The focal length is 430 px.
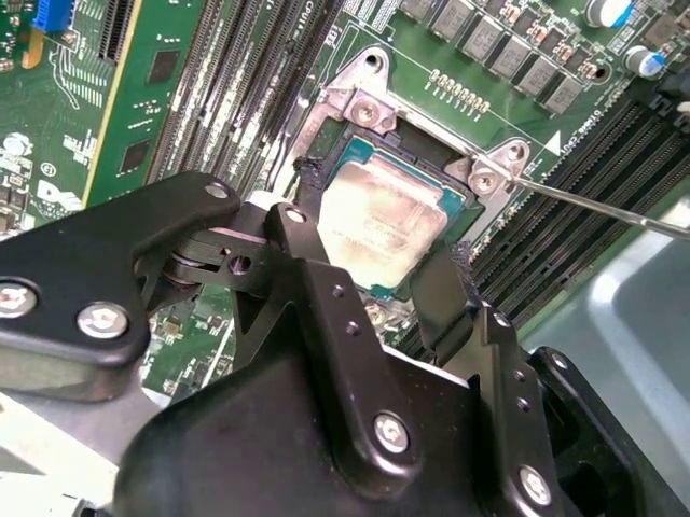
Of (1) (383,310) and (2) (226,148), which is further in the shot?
(1) (383,310)

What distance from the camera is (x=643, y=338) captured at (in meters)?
0.15

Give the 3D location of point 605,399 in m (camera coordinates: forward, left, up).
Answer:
(0.146, -0.090, -0.049)

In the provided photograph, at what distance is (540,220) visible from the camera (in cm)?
15.6

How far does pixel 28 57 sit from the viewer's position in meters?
0.12

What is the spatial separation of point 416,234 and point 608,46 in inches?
3.14

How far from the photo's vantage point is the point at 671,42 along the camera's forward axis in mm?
123

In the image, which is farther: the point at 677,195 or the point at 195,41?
the point at 677,195

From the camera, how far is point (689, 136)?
0.440 feet

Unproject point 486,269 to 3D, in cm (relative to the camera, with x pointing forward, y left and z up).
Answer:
(16.8, -5.6, -0.5)

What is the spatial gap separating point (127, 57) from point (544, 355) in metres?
0.13

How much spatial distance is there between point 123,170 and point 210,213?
0.05 metres

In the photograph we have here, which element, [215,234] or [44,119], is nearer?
[215,234]

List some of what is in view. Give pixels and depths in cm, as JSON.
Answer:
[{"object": "cpu", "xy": [378, 210], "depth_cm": 14.7}, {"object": "thin locking lever", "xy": [605, 210], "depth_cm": 10.6}]

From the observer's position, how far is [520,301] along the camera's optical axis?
0.18 m

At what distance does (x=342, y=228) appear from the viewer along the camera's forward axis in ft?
0.50

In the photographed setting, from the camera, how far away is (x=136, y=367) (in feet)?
0.20
